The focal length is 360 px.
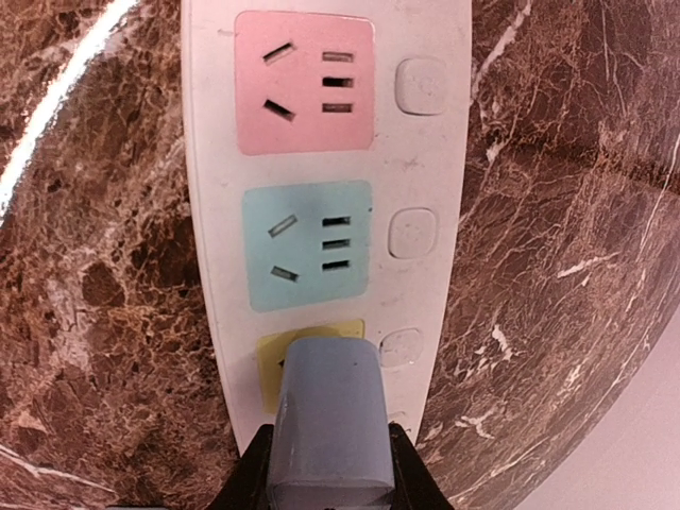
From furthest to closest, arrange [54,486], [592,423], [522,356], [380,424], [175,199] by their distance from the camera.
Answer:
[592,423], [522,356], [54,486], [175,199], [380,424]

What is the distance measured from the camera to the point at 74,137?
87mm

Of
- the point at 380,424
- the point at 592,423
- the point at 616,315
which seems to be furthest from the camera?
the point at 592,423

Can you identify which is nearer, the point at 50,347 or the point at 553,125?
the point at 50,347

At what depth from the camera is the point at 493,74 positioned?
126mm

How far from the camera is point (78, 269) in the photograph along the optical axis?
0.333 feet

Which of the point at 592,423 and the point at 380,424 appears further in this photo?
the point at 592,423

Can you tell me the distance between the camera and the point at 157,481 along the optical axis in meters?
0.15

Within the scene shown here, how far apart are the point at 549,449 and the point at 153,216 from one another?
1.480 ft

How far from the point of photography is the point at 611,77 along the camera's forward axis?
0.493 ft

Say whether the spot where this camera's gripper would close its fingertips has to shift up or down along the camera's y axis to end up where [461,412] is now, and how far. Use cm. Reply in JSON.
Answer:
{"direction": "down", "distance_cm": 4.8}

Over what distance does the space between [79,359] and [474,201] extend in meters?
0.17

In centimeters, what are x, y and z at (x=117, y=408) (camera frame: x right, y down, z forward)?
(-8.9, 6.4, 12.5)

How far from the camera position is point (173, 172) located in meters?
0.10

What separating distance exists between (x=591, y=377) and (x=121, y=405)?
1.271ft

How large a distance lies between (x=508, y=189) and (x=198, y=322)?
0.14 metres

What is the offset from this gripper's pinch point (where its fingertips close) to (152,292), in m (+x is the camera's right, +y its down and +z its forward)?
(-0.061, -0.039, 0.020)

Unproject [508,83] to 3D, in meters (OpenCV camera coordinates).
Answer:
(0.075, -0.073, 0.129)

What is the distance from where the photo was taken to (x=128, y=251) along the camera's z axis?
0.347 feet

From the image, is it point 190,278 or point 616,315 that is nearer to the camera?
point 190,278

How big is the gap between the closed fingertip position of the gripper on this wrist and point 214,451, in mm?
90

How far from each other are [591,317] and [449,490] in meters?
0.19

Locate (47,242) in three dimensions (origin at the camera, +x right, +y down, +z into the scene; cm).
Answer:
(-9.2, -0.4, 9.4)

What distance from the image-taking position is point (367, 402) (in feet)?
0.26

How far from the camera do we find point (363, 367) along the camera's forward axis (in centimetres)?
8.8

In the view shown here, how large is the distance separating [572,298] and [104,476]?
29.8cm

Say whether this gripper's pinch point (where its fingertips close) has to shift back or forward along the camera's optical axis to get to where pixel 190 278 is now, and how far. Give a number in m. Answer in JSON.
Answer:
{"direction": "forward", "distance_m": 0.023}
